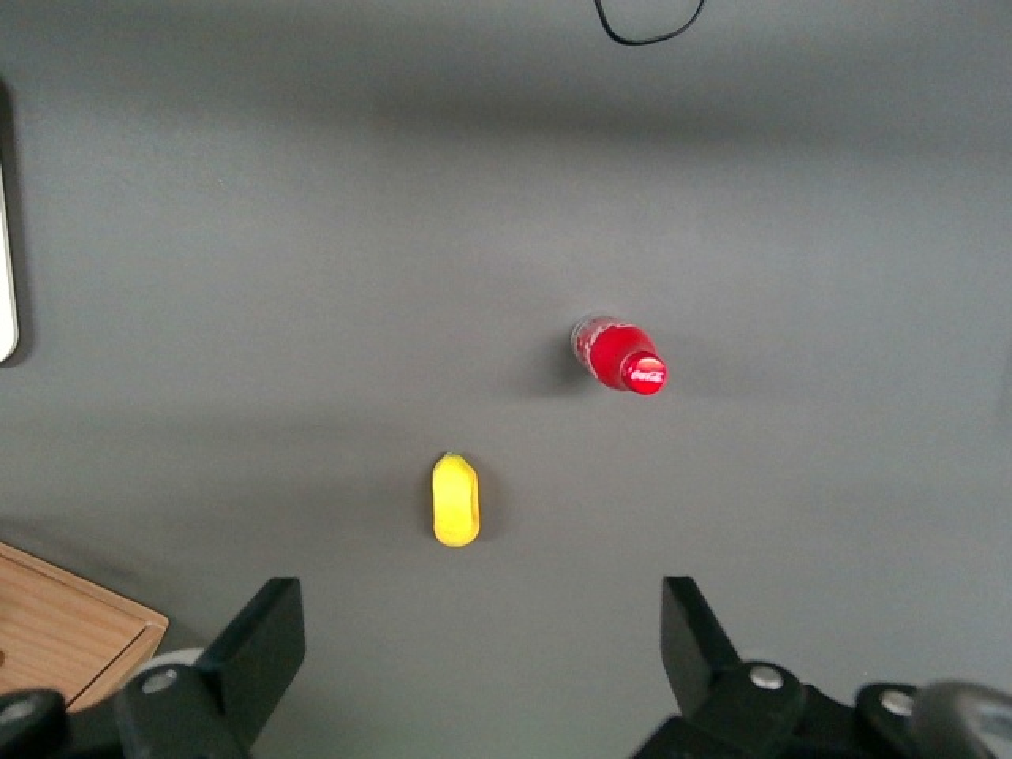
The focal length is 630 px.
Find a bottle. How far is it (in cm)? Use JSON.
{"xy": [620, 356], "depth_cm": 46.1}
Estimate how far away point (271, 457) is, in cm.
60.6
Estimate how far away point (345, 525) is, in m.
0.623
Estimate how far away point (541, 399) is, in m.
0.606
